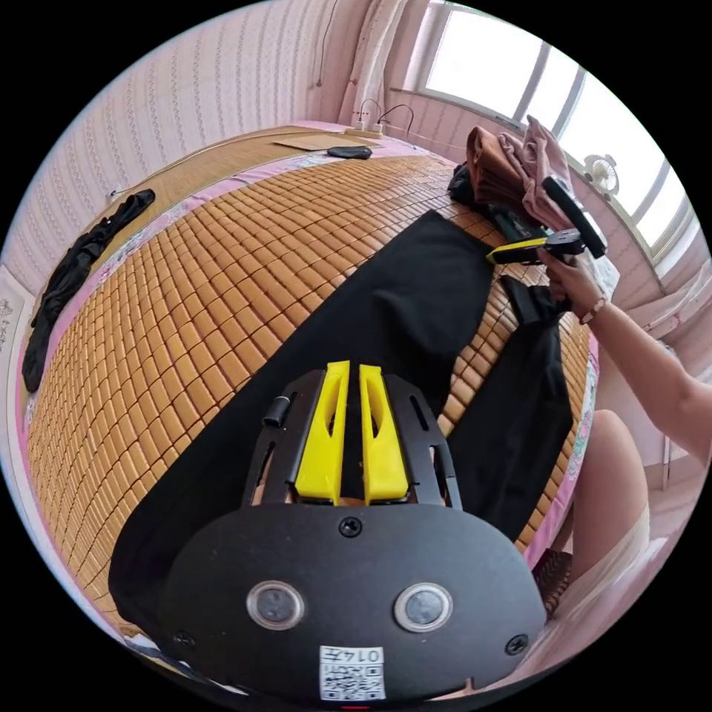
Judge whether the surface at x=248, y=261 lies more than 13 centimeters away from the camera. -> Yes
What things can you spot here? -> Grippers, a tiled mat, black clothing, folded clothes, a small fan, a window, a person's arm
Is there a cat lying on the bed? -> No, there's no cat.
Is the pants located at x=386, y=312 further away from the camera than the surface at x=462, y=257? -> No
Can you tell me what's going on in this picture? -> A fisheye view shows a black gripper with yellow fingers over black clothing spread on a tan tiled mat, while a person at the right holds another yellow-tipped gripper near a pile of folded clothes.
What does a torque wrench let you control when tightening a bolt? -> How much turning force is applied
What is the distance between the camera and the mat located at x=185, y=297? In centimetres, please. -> 23.2 centimeters
